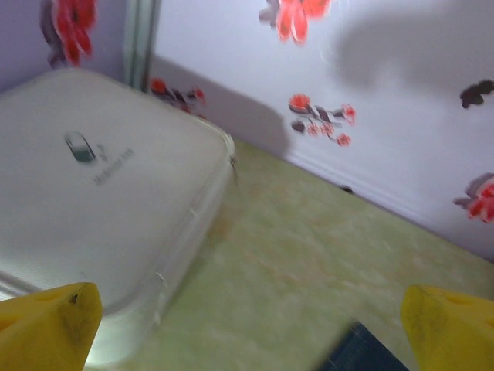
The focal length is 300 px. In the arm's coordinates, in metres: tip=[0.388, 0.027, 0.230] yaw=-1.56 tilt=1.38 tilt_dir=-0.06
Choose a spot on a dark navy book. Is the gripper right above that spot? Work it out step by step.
Dark navy book: at (359, 352)
Where the gripper would land: below the picture
Error right in the picture ≈ 0.196 m
Error up in the picture ≈ 0.076 m
Picture right, in the arm's axes = (cos(yaw), sin(yaw)) = (cos(-1.56), sin(-1.56)) = (0.011, -1.000)
Picture up, in the arm's axes = (-sin(yaw), cos(yaw)) = (1.000, 0.011)
Move = error right * picture right + error up * picture up = 0.196 * (0.011, -1.000) + 0.076 * (1.000, 0.011) = (0.078, -0.195) m
New position = tip + move = (0.388, 0.027) + (0.078, -0.195) = (0.466, -0.168) m
Distance to move = sqrt(0.078^2 + (-0.195)^2) = 0.210 m
Lined up (within 0.02 m)? 0.210 >= 0.02, so no
